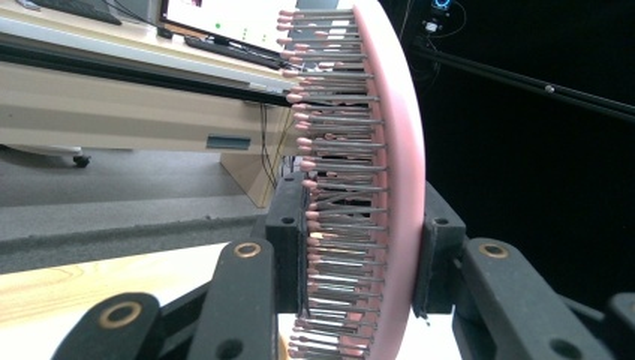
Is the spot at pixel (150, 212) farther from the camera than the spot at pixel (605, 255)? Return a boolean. true
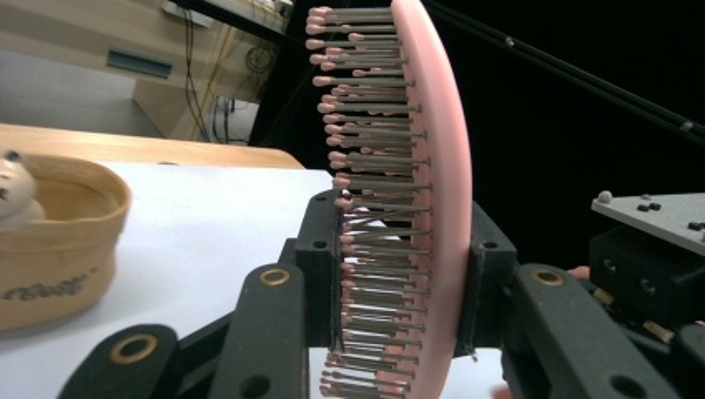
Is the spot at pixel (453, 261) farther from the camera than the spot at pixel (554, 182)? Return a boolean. false
